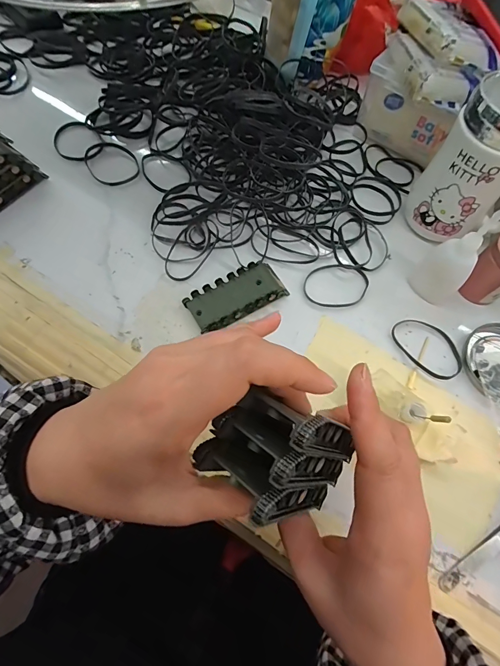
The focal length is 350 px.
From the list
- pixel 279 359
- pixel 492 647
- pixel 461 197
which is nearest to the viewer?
pixel 279 359

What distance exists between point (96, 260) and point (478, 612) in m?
0.437

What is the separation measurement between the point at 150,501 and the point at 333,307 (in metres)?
0.253

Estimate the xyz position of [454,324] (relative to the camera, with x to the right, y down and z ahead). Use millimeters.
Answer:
(203, -8, 345)

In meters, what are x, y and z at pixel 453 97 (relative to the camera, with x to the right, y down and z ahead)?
(0.190, -0.220, 0.325)

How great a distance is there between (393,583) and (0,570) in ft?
0.862

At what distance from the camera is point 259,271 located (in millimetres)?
347

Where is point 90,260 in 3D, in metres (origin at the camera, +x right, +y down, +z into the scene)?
(-0.162, -0.074, 0.355)

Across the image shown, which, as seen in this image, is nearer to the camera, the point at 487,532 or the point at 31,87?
the point at 487,532

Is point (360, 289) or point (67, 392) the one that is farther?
point (360, 289)

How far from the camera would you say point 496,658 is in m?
0.240

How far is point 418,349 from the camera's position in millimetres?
335

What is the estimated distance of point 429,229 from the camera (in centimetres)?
36.8

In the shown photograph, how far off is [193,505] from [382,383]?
0.182 m

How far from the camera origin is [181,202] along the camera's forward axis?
1.273 ft

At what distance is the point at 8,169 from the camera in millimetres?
352

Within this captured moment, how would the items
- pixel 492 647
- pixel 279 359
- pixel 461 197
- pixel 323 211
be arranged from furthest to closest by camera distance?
pixel 323 211 > pixel 461 197 > pixel 492 647 > pixel 279 359

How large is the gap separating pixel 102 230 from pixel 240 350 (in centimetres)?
30.7

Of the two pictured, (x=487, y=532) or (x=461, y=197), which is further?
(x=461, y=197)

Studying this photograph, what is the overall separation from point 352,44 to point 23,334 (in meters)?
0.536

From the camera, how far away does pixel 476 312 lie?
35.6 cm

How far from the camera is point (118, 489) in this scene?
5.87 inches

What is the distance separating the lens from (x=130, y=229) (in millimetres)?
372
